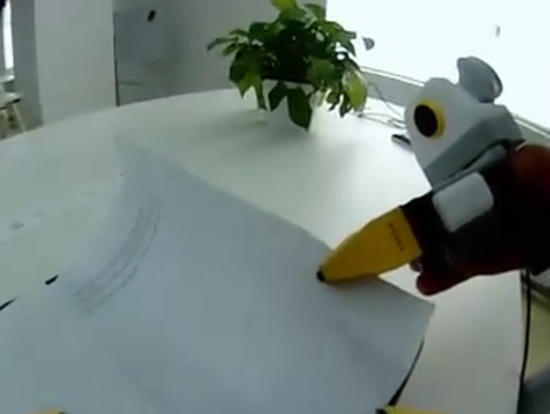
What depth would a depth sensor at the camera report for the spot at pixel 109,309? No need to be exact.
25 centimeters

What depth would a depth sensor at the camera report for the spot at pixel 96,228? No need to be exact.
38 centimeters

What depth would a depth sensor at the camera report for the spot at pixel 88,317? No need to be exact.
24 centimeters

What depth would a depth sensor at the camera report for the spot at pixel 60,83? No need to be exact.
222 centimeters

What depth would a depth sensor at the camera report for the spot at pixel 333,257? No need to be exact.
16 centimeters

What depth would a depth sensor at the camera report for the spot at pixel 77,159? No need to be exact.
59 centimeters

